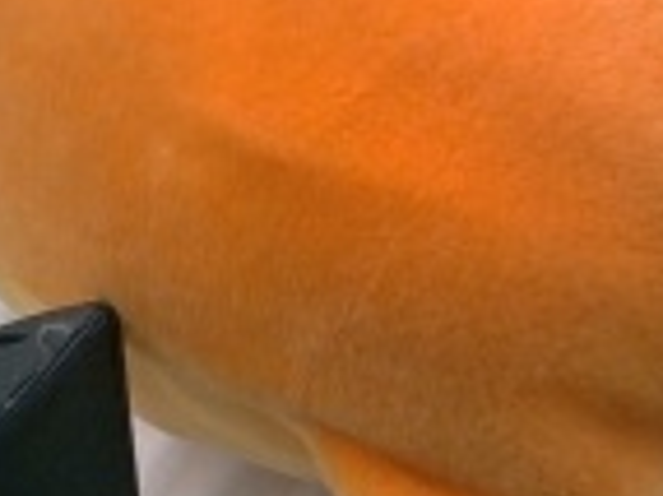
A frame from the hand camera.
Query: Is there an orange plush toy in view?
Result: yes
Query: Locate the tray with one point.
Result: tray not found
Query: How far off is point (363, 340) from whoever took this picture? A rough figure will do. Don't use digits.
Result: eight centimetres
Query: What is the Euclidean distance between point (377, 391) and point (132, 81)? A rough figure will do. Don't use digits.
Result: three centimetres
